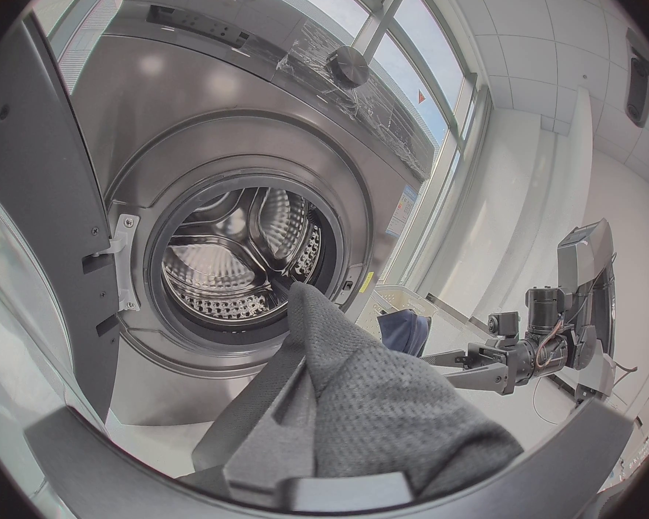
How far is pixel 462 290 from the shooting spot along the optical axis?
1.96 meters

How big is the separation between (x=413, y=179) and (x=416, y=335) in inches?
21.64

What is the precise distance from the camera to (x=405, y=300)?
1040mm

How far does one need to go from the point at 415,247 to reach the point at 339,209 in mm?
1934

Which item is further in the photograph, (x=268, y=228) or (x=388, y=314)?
(x=388, y=314)

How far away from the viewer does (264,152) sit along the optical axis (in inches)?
8.11

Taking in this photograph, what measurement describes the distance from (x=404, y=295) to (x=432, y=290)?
1.52m

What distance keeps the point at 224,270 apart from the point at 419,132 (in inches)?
23.94

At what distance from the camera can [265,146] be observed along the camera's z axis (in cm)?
20.2

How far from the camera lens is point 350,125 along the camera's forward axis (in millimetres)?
234

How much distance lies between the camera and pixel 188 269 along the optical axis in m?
0.46

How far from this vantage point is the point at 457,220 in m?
2.00

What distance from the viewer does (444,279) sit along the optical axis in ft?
7.00

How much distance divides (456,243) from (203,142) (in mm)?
2532

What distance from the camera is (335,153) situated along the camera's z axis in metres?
0.25

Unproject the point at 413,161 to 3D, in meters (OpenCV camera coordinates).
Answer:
(0.176, -0.193, 0.327)

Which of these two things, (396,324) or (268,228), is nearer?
(268,228)

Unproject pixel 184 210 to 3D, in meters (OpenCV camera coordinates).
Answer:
(-0.156, -0.054, 0.180)

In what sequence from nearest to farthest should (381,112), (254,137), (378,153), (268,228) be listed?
(254,137)
(381,112)
(378,153)
(268,228)

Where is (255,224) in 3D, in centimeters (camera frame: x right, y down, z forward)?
(-19.6, -9.9, 52.3)

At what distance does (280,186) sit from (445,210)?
226.3 centimetres

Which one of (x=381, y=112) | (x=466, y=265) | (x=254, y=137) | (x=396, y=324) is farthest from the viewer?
(x=466, y=265)
